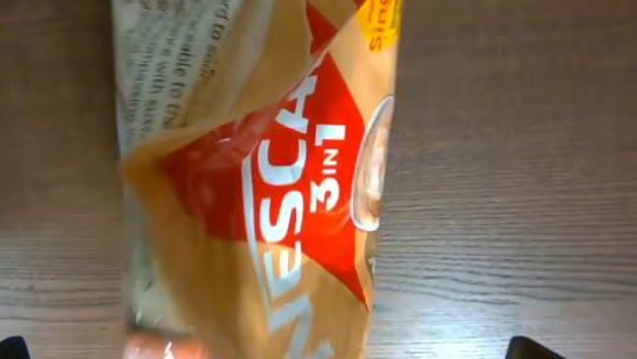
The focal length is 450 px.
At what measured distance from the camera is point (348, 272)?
0.173m

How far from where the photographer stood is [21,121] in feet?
0.785

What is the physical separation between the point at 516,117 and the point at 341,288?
146 mm

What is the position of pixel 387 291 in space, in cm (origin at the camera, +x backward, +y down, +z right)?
(-26.7, 6.6, 3.9)

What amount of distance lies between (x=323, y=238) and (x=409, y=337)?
14.3 cm

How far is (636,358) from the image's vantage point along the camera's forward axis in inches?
11.07

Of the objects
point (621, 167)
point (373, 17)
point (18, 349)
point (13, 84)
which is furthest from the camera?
point (621, 167)

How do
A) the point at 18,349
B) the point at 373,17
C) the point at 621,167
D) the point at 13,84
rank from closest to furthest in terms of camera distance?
1. the point at 18,349
2. the point at 373,17
3. the point at 13,84
4. the point at 621,167

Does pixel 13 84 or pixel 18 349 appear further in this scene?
pixel 13 84

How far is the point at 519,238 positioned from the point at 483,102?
0.262 ft

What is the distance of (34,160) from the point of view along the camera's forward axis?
244mm

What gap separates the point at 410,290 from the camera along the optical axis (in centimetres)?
26.7

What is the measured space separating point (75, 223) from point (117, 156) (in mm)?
49

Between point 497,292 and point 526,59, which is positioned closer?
point 526,59

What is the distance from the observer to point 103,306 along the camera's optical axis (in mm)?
261

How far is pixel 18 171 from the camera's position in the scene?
0.801ft

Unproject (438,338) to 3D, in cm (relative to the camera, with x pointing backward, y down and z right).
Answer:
(-27.4, 9.5, 7.1)

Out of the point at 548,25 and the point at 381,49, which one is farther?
the point at 548,25

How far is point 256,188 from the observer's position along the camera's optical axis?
140 mm

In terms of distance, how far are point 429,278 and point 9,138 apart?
25.4 cm

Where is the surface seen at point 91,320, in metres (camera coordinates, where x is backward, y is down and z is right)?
(-0.263, 0.087, -0.141)

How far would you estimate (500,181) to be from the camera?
0.258m

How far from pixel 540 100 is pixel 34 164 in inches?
11.08
